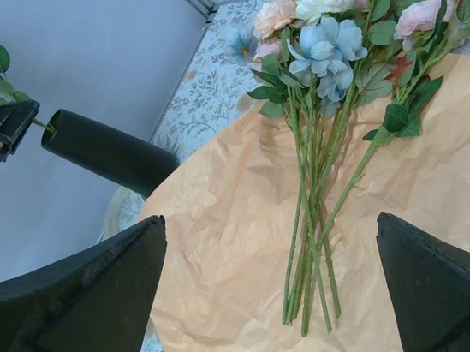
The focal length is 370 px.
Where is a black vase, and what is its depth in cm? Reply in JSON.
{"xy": [114, 154], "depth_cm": 61.8}
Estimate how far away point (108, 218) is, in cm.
77.5
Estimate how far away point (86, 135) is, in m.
0.588
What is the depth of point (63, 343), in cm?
7.7
